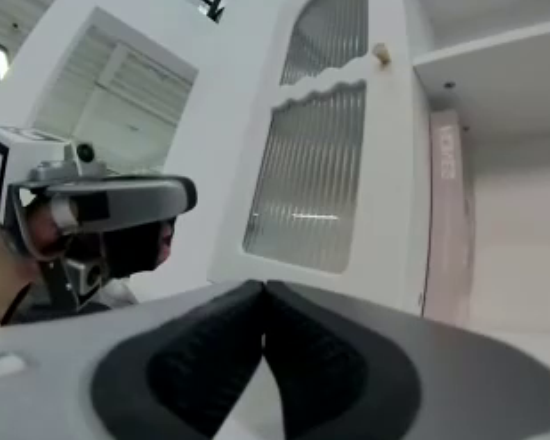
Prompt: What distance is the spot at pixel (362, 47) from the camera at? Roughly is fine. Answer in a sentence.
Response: The z-distance from the camera to the spot at pixel (362, 47) is 329 mm.

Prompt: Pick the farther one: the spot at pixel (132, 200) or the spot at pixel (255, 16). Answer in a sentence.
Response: Of the two, the spot at pixel (132, 200) and the spot at pixel (255, 16), the farther is the spot at pixel (255, 16).

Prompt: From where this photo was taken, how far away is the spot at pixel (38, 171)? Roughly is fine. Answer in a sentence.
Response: The distance from the camera to the spot at pixel (38, 171) is 157 mm.

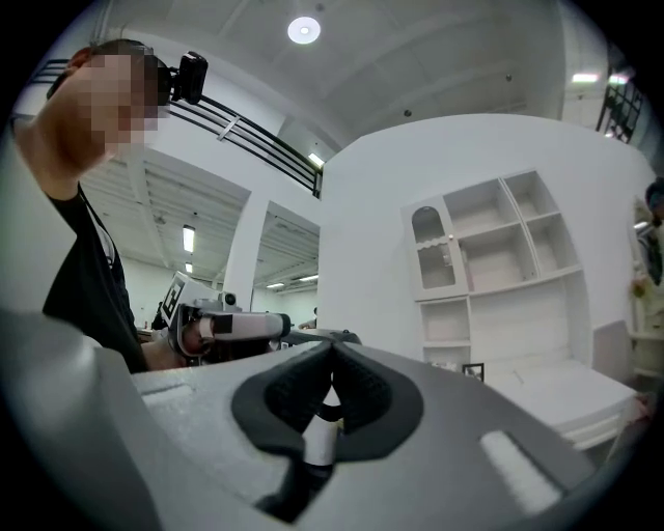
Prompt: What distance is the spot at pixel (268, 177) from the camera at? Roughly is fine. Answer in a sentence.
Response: The z-distance from the camera to the spot at pixel (268, 177) is 1623 mm.

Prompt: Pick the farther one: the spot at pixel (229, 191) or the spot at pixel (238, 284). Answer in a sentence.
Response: Of the two, the spot at pixel (229, 191) and the spot at pixel (238, 284), the farther is the spot at pixel (229, 191).

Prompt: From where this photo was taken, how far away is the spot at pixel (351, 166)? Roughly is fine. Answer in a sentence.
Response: The distance from the camera to the spot at pixel (351, 166) is 2028 mm.

